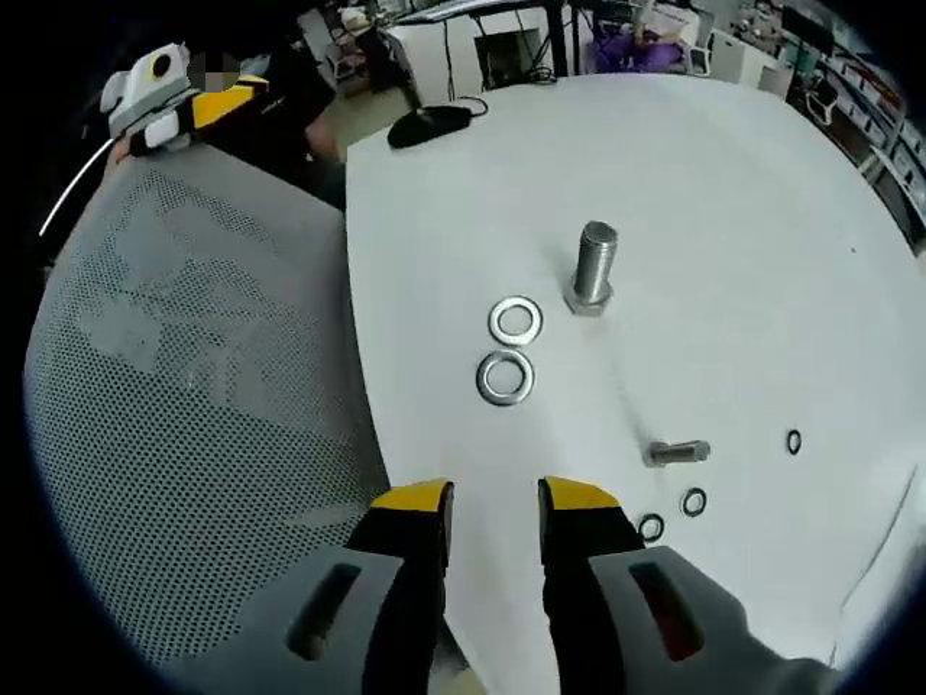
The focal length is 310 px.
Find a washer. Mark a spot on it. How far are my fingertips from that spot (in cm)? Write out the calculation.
Where the fingertips would meet: pixel (508, 471), depth: about 12.8 cm
Washer: pixel (512, 303), depth: about 20.8 cm
Ahead = object depth - fingertip depth = 20.8 - 12.8 = 8.0 cm
Right of the fingertips: about 0.9 cm
Down from the fingertips: about -8.5 cm
Total distance = sqrt(ahead^2 + right^2 + down^2) = sqrt(8.0^2 + 0.9^2 + (-8.5)^2) = 11.7 cm
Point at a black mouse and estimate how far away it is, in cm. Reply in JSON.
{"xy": [426, 123], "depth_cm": 30.6}
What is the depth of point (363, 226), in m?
0.28
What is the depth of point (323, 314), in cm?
24.4
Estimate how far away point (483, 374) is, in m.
0.19
